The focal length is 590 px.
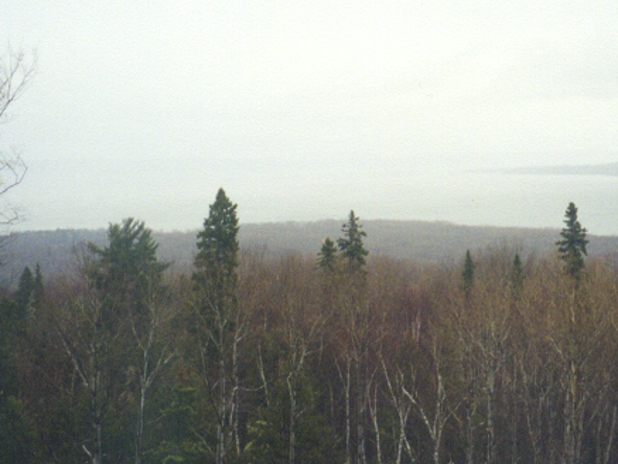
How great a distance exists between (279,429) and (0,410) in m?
15.7

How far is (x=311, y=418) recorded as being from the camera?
25.1 meters

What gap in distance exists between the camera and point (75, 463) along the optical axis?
2581 cm

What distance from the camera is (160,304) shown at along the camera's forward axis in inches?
1013

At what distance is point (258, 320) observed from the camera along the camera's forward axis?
105 feet

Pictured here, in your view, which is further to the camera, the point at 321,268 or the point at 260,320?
the point at 321,268

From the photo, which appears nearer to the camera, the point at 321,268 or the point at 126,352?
the point at 126,352

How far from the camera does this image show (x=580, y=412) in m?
19.9

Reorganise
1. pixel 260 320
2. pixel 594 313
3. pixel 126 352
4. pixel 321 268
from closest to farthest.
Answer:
pixel 594 313
pixel 126 352
pixel 260 320
pixel 321 268

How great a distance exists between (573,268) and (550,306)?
38.2 ft

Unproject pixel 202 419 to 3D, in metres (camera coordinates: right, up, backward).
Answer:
(-4.35, -7.95, -26.19)

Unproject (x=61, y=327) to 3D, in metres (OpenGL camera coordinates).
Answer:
(-8.95, -3.52, -23.66)

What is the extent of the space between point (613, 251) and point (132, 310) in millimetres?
51678

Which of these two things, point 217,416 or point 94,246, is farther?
point 94,246

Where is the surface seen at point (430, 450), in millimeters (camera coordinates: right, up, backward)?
(6170, -11059, -29351)

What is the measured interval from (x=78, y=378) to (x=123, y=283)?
14.9 feet

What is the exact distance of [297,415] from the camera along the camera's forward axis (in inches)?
962

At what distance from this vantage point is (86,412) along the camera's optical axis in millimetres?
25398

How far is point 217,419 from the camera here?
955 inches

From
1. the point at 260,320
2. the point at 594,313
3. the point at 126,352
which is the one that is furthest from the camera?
the point at 260,320

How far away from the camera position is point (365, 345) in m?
24.8

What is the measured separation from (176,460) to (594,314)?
60.4ft

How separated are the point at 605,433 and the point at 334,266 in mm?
17701
